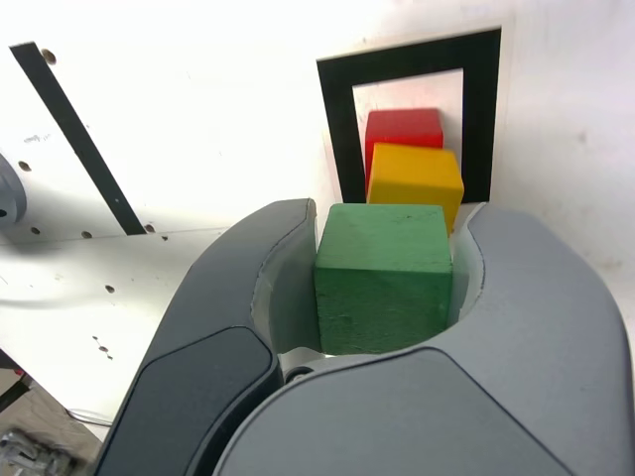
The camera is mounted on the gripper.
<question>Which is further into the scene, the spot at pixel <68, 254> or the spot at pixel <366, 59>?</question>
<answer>The spot at pixel <68, 254>.</answer>
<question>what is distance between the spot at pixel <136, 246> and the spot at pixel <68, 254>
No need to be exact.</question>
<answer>Approximately 76 mm.</answer>
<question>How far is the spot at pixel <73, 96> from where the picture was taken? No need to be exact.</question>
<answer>Approximately 255 mm.</answer>
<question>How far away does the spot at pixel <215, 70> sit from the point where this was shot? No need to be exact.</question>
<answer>Approximately 230 mm.</answer>
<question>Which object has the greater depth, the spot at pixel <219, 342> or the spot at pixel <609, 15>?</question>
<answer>The spot at pixel <609, 15>.</answer>
